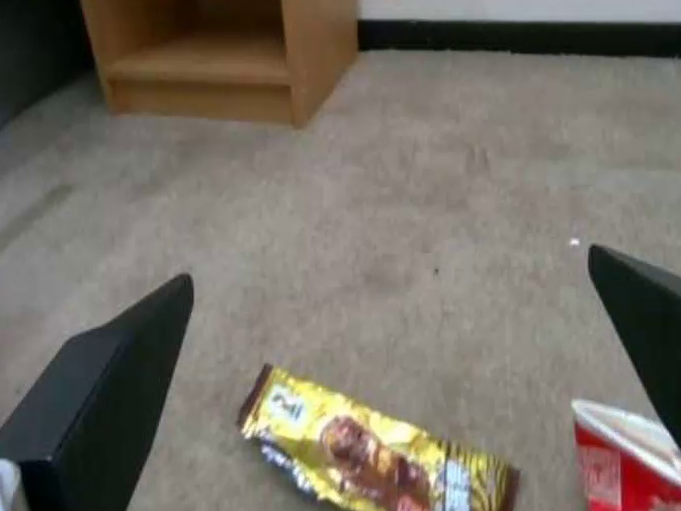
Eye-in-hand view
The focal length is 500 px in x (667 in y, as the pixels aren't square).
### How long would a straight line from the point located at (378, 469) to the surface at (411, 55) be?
0.766 meters.

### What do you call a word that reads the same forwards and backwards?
A palindrome

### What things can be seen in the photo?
There is a shiny yellow and brown snack packet, part of a red and white item, a piece of furniture with an open shelf, and two black gripper fingers.

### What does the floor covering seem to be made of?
It looks like a greyish-beige fabric carpet.

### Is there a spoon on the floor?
No, there is no spoon to be seen on the floor.

